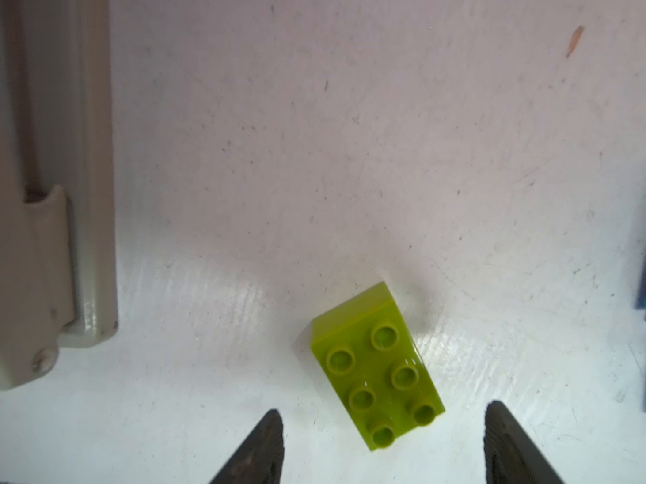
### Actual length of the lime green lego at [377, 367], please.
about 5.0 centimetres

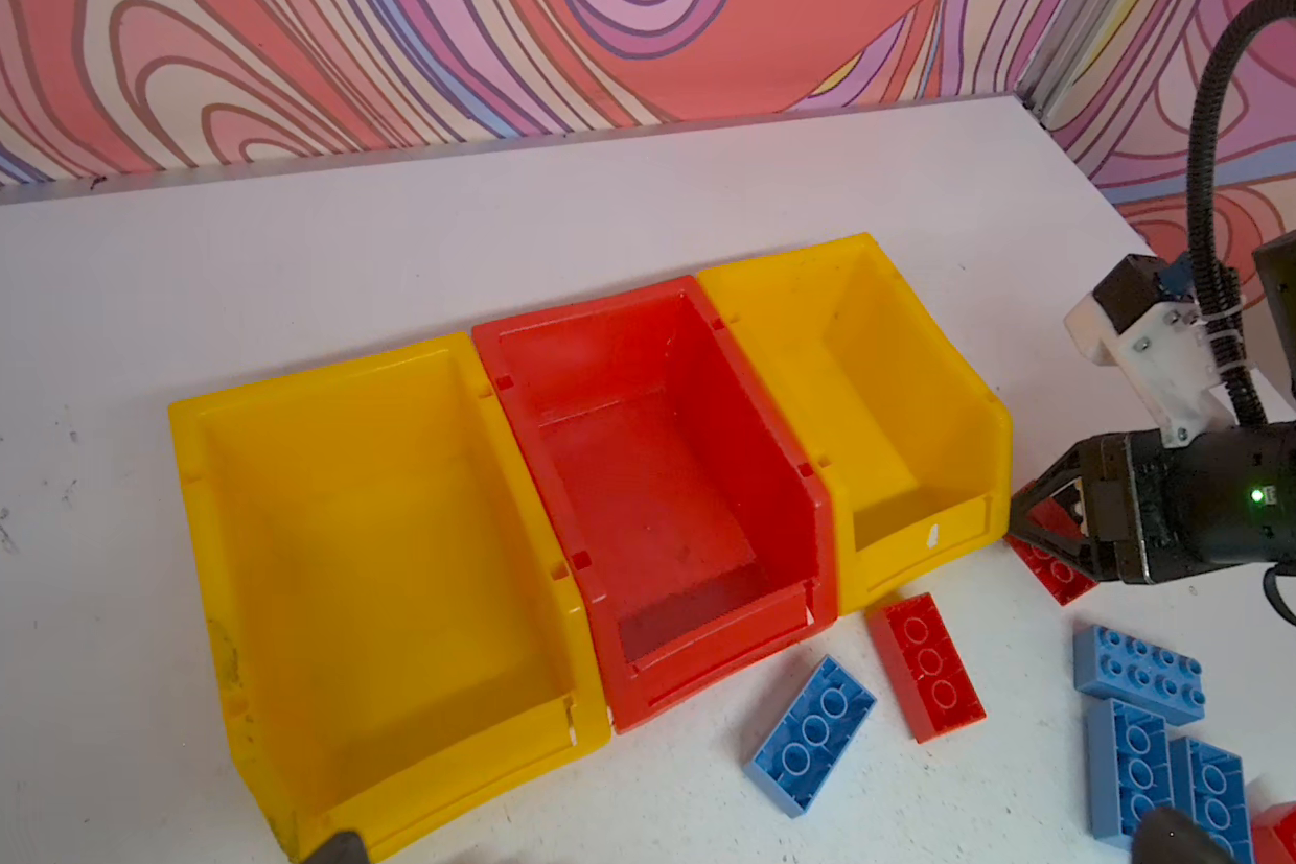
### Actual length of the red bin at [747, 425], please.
about 18.2 centimetres

